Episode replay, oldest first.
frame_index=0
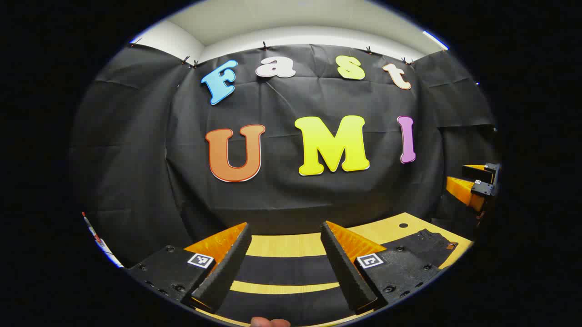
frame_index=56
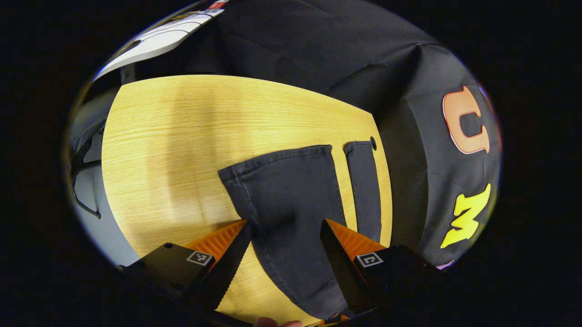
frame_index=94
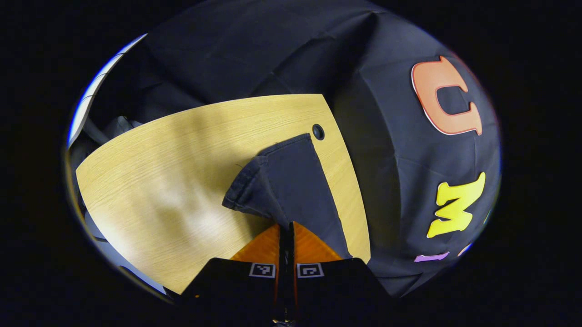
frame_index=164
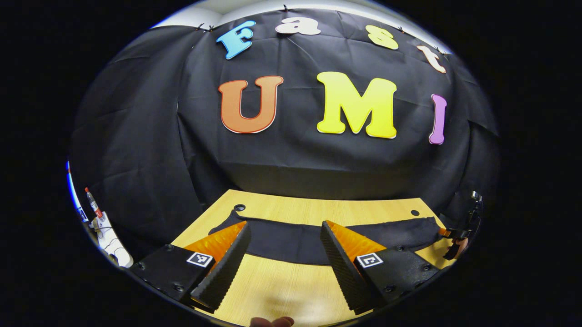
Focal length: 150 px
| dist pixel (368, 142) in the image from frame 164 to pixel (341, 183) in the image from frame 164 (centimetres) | 24.7 |
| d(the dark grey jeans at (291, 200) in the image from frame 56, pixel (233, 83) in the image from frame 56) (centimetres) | 19.6 |
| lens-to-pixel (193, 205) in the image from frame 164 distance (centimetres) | 75.2 |
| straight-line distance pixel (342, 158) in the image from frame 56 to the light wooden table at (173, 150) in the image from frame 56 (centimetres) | 27.9 |
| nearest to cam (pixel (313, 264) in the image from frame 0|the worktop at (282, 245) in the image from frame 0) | pixel (313, 264) in the image from frame 0 |
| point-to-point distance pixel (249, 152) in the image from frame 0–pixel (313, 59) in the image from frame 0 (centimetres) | 78.4 |
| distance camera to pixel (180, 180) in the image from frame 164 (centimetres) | 68.1 |
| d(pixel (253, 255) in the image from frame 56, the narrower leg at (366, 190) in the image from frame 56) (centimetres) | 29.9 |
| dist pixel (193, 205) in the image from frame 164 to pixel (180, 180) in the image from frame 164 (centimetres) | 20.4 |
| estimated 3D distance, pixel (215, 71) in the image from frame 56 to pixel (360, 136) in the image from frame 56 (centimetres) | 74.4 |
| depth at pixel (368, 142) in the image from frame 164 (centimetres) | 56.1 |
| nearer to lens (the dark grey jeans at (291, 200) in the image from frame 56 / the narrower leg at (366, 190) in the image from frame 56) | dark grey jeans |
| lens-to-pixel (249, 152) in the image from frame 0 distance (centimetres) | 65.9 |
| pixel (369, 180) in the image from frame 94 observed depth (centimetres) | 53.2 |
